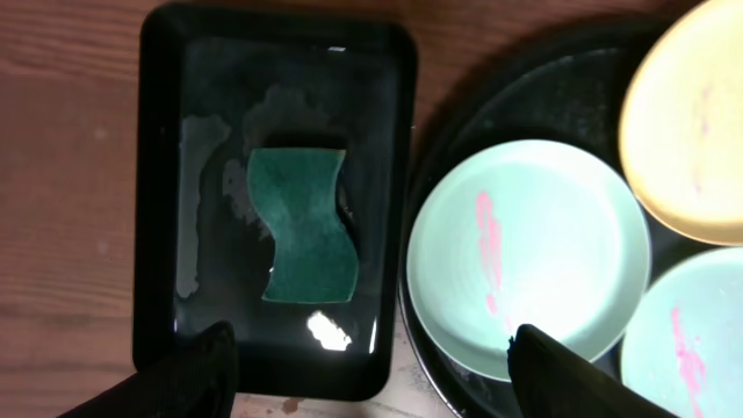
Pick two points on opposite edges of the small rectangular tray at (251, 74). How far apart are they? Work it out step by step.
Actual size ≈ 19.3 cm
Opposite edges: (137, 190), (400, 214)
Size in the image = √((400 - 137)² + (214 - 190)²) = 264 px
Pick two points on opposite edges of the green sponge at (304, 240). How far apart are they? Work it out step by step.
Actual size ≈ 11.2 cm
Opposite edges: (293, 149), (312, 302)
Size in the image = √((312 - 293)² + (302 - 149)²) = 154 px
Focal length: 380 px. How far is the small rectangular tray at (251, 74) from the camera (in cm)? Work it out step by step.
Depth = focal length × actual size / size in the image = 380 × 19.3 / 264 = 27.8 cm
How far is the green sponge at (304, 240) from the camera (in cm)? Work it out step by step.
Depth = focal length × actual size / size in the image = 380 × 11.2 / 154 = 27.6 cm
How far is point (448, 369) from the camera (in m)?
0.303
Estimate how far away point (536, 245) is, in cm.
30.2
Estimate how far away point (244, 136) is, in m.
0.294
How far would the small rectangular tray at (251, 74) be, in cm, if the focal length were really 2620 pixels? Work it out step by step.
Depth = focal length × actual size / size in the image = 2620 × 19.3 / 264 = 191.5 cm
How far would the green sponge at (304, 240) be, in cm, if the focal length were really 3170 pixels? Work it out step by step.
Depth = focal length × actual size / size in the image = 3170 × 11.2 / 154 = 230.5 cm
